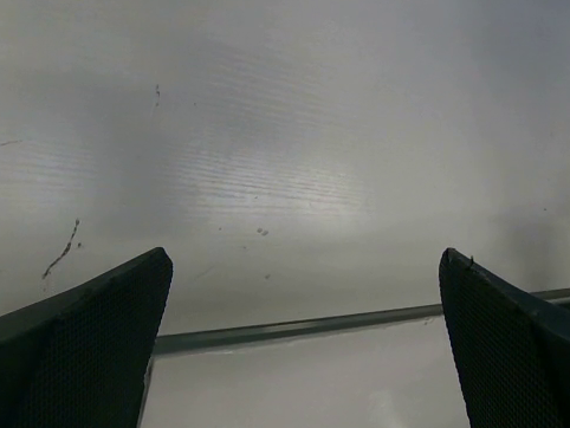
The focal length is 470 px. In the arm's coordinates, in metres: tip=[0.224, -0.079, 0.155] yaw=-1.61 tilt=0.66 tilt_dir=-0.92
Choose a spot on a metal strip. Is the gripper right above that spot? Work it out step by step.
Metal strip: at (174, 344)
Spot straight below the gripper: (177, 125)
Gap right in the image: about -0.024 m
Gap up in the image: about -0.157 m
Image right, in the arm's axes = (cos(yaw), sin(yaw)) = (cos(-1.61), sin(-1.61)) = (-0.039, -0.999)
Image up, in the arm's axes = (-sin(yaw), cos(yaw)) = (0.999, -0.039)
Move = gap right * image right + gap up * image up = -0.024 * (-0.039, -0.999) + (-0.157) * (0.999, -0.039) = (-0.156, 0.030) m
Goal = tip + move = (0.224, -0.079) + (-0.156, 0.030) = (0.068, -0.049) m
Length of the move = sqrt((-0.156)^2 + 0.030^2) = 0.159 m
Lined up (within 0.02 m)? 0.159 >= 0.02, so no
